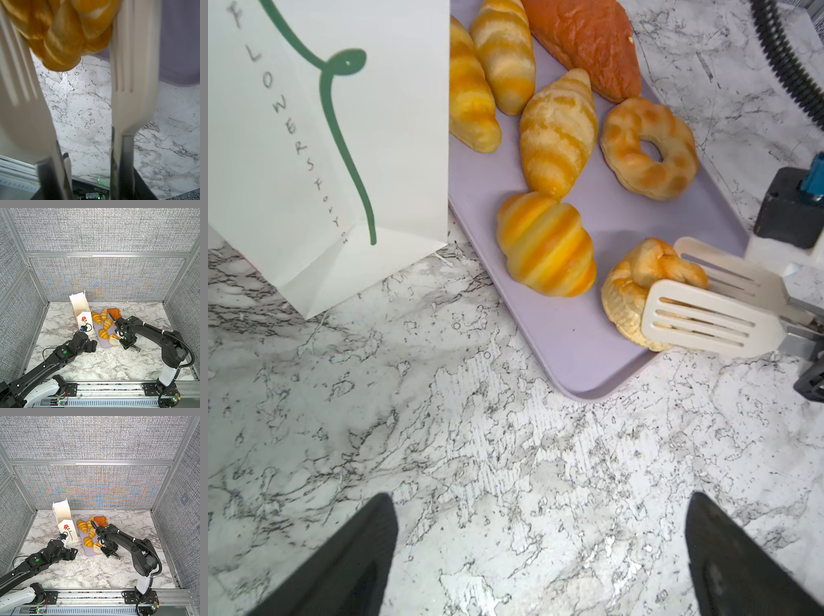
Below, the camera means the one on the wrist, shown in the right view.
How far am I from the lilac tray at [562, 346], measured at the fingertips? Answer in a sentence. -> The distance separating the lilac tray at [562, 346] from the fingertips is 0.187 m.
